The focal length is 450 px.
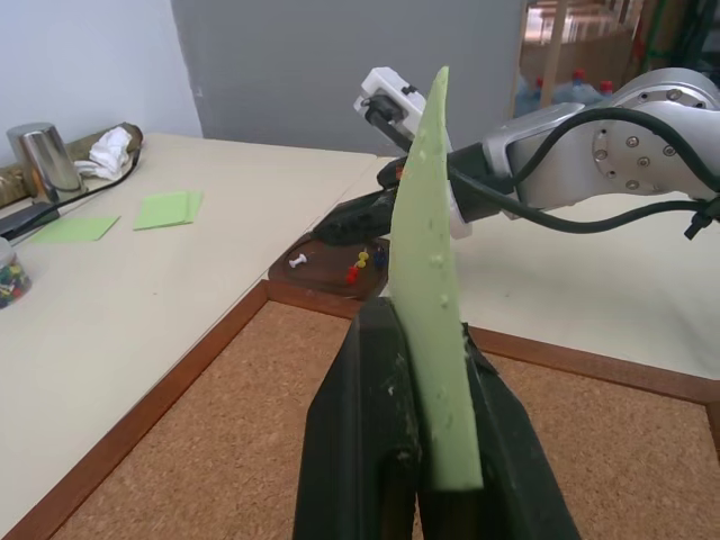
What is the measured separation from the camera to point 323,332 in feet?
0.94

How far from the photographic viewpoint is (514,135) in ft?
0.83

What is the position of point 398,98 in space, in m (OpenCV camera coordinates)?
(0.024, -0.107, 0.271)

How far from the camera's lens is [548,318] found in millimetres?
304

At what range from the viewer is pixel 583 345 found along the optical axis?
28.1cm

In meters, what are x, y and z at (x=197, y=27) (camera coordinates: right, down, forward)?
(-0.298, -0.450, 0.804)

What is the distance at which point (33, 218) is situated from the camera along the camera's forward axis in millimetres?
469

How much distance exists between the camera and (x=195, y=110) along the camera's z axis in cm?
89.0

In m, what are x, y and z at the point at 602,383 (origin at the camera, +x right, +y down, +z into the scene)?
(0.134, 0.061, 0.243)

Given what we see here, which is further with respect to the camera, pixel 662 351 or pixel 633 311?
pixel 633 311

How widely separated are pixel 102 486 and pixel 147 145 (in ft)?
2.01

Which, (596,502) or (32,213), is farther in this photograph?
(32,213)

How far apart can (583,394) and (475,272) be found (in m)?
0.14

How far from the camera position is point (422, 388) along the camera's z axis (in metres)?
0.07

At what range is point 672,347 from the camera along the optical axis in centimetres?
27.7

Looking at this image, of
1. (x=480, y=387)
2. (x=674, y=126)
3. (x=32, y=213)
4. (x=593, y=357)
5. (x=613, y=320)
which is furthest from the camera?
(x=32, y=213)

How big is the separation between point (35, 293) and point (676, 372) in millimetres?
473

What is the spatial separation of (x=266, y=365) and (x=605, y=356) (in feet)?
0.66

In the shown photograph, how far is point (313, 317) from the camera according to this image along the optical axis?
300mm

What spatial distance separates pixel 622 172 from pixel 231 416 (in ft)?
0.81

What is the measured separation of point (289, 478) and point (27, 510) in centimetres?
12.6

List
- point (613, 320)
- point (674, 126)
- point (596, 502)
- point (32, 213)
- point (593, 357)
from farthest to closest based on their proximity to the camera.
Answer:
point (32, 213)
point (613, 320)
point (593, 357)
point (674, 126)
point (596, 502)
